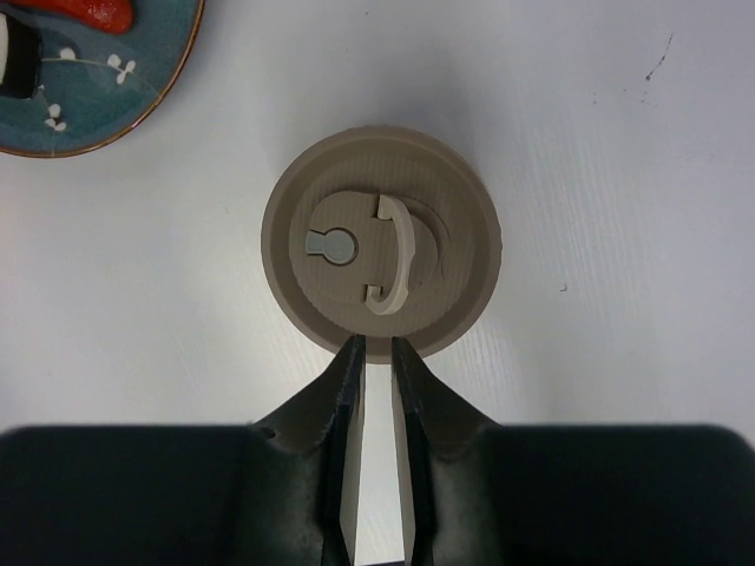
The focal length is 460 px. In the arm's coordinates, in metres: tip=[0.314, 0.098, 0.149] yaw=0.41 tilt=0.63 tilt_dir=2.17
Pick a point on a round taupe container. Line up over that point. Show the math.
Round taupe container: at (332, 191)
Where the gripper would land: (394, 303)
Offset right in the picture ≈ -0.032 m
Offset up in the picture ≈ 0.046 m
Picture right, in the arm's axes = (cos(yaw), sin(yaw)) = (cos(0.41), sin(0.41)) = (0.917, 0.399)
Picture up, in the arm's axes = (-sin(yaw), cos(yaw)) = (-0.399, 0.917)
Move = offset right × picture right + offset up × picture up = -0.032 × (0.917, 0.399) + 0.046 × (-0.399, 0.917) = (-0.048, 0.029) m
Target = tip + move = (0.314, 0.098) + (-0.048, 0.029) = (0.266, 0.127) m
Length of the move = √((-0.048)² + 0.029²) = 0.056 m
Lined up before moving (within 0.02 m)? 0.056 ≥ 0.02, so no
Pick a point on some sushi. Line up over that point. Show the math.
Sushi: at (21, 71)
Where the gripper would land: (394, 303)
Offset right in the picture ≈ -0.211 m
Offset up in the picture ≈ 0.110 m
Picture right, in the arm's axes = (cos(yaw), sin(yaw)) = (cos(0.41), sin(0.41)) = (0.917, 0.399)
Picture up, in the arm's axes = (-sin(yaw), cos(yaw)) = (-0.399, 0.917)
Move = offset right × picture right + offset up × picture up = -0.211 × (0.917, 0.399) + 0.110 × (-0.399, 0.917) = (-0.237, 0.017) m
Target = tip + move = (0.314, 0.098) + (-0.237, 0.017) = (0.077, 0.115) m
Length of the move = √((-0.237)² + 0.017²) = 0.238 m
Lined up before moving (within 0.02 m)? 0.238 ≥ 0.02, so no
